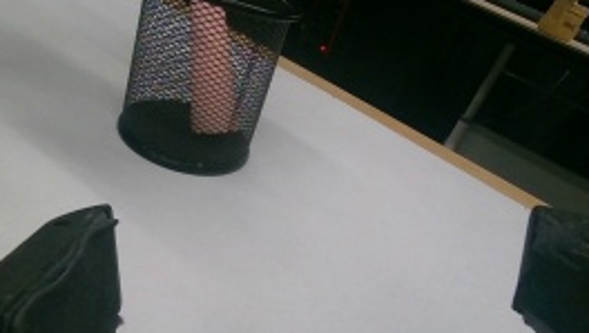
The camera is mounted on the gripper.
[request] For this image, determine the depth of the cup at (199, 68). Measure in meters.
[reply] 0.248 m, roughly.
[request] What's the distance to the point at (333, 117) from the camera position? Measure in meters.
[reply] Its depth is about 0.436 m.
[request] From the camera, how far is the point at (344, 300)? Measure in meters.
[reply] Maybe 0.232 m.
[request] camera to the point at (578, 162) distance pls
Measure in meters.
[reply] Approximately 1.601 m.
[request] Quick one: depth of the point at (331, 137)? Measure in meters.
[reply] Close to 0.395 m.
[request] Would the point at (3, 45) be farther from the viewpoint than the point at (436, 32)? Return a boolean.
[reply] false
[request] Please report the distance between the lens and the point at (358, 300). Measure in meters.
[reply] Maybe 0.235 m.
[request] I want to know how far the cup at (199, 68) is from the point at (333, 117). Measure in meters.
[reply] roughly 0.205 m
